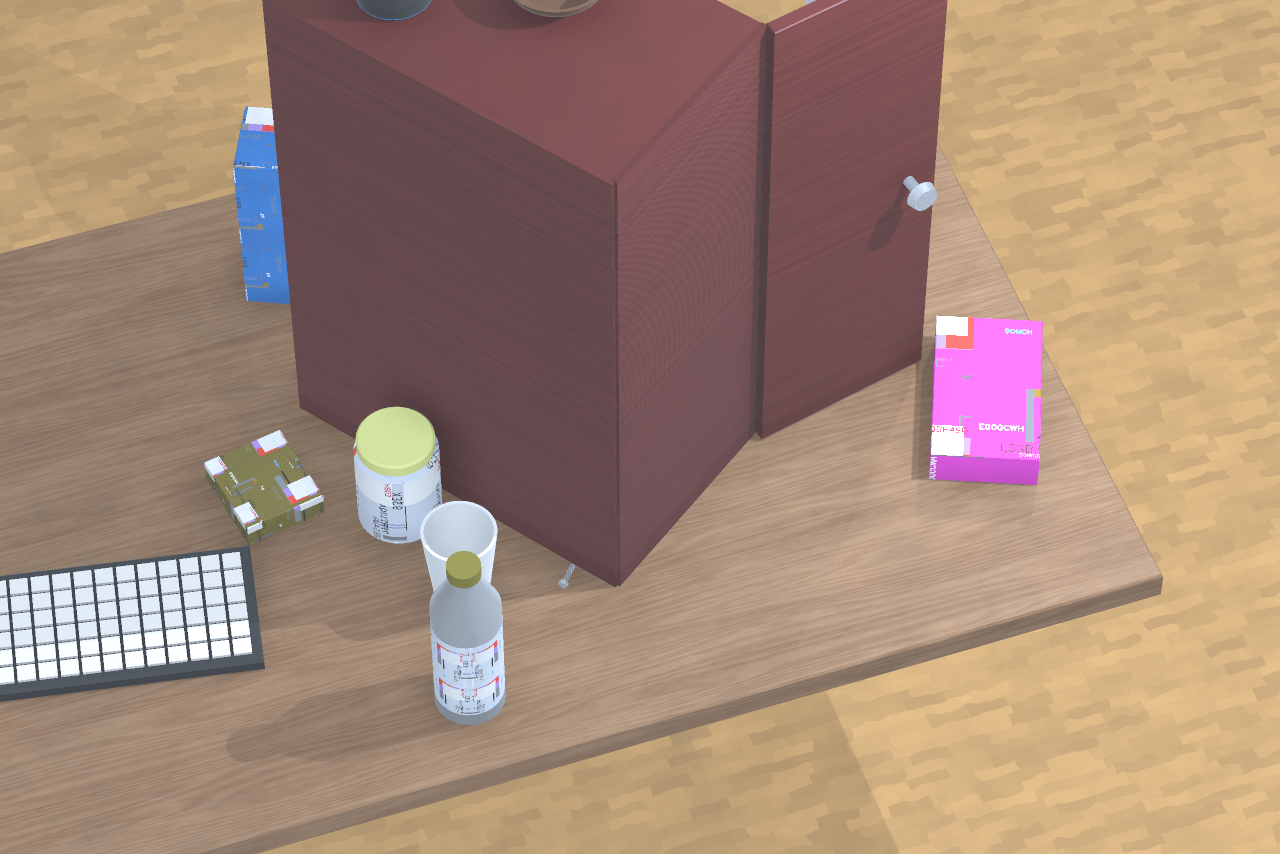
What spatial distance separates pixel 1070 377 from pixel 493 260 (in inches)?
54.56

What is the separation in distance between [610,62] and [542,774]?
47.87 inches

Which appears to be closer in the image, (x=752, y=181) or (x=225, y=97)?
(x=752, y=181)

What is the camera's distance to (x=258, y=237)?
4314 mm

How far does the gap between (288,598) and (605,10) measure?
25.49 inches

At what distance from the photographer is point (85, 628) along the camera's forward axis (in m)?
4.133

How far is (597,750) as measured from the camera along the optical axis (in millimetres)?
4096

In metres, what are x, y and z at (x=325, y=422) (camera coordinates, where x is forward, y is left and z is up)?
(4.299, 0.289, 0.004)

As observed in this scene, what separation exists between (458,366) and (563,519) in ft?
0.578

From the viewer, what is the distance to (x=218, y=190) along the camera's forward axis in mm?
5356

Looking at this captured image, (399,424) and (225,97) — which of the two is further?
(225,97)

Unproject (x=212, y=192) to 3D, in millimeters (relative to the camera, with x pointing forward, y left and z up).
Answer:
(5355, 489, 268)

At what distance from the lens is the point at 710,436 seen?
13.774ft

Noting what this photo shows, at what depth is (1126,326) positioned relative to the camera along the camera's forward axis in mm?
5230

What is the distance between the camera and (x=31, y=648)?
13.517ft

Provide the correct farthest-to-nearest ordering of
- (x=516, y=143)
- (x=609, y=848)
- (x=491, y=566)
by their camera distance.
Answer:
(x=609, y=848), (x=491, y=566), (x=516, y=143)

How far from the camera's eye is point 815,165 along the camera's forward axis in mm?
4024
